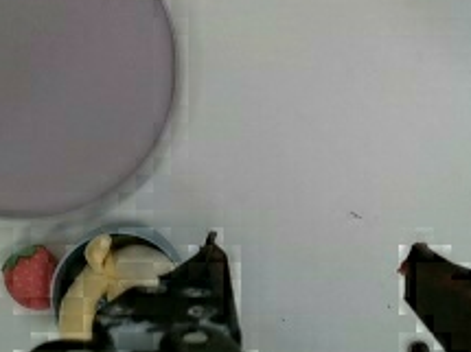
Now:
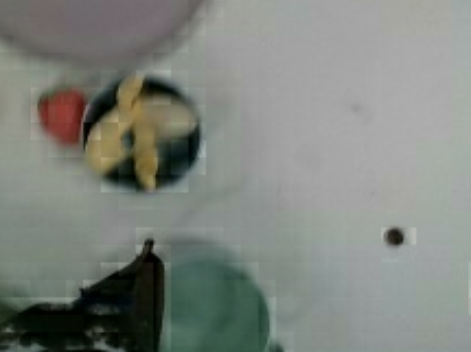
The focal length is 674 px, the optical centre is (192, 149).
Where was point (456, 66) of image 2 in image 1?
out of view
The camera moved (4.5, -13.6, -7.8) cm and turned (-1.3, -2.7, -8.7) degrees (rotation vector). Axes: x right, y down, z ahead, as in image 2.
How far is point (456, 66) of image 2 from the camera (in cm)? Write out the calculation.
Match in image 1: out of view, so can't triangulate
Depth by eye ≈ 60.9 cm
